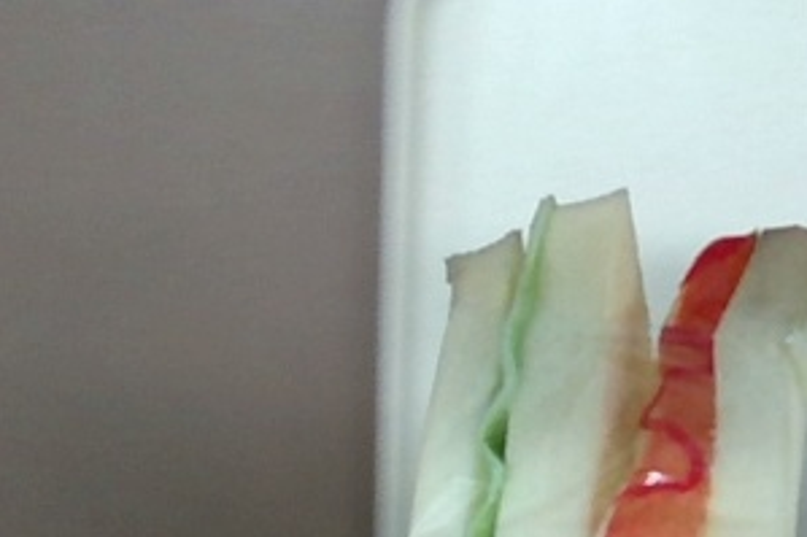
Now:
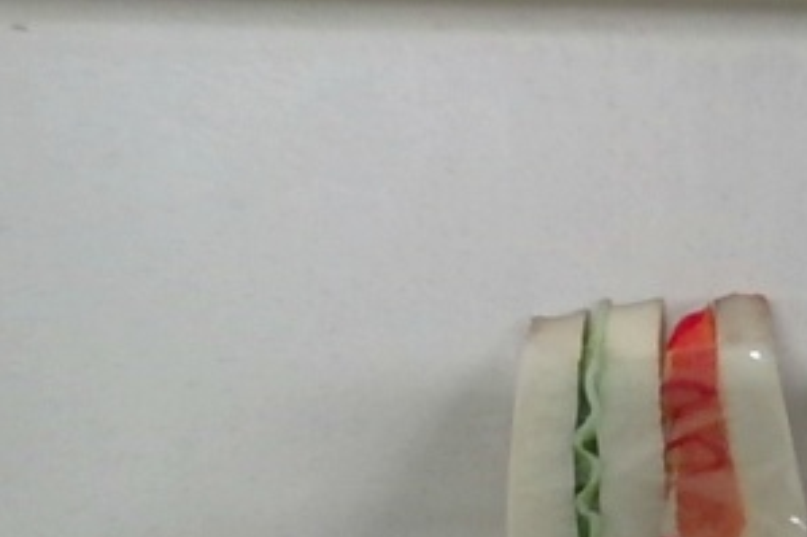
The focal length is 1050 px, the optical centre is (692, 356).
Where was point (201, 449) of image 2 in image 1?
[684, 259]
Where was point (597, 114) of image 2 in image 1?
out of view
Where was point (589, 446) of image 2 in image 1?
moved
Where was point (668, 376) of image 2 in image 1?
moved
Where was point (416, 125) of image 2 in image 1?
out of view
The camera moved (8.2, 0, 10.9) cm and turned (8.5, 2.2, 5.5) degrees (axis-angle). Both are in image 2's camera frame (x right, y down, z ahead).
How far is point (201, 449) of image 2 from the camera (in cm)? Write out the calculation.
Same point in image 1: (684, 259)
Lens distortion: small
Corrected for the turn = (684, 259) rotated by (-8.5, -2.2, -5.5) degrees = (642, 418)
Disparity in x = 642 − 201 = 441 px
Pixels from centre = 642 − 692 = -50 px
Depth = (focal length × move right − pixels from centre × move ahead) / disparity = (1050 × 8.2 − (-50) × 10.9) / 441 = (8610 − (-545)) / 441 = 9155 / 441 = 20.8 cm
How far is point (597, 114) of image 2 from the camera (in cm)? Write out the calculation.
Same point in image 1: out of view, so can't triangulate
Depth by eye ≈ 20.5 cm
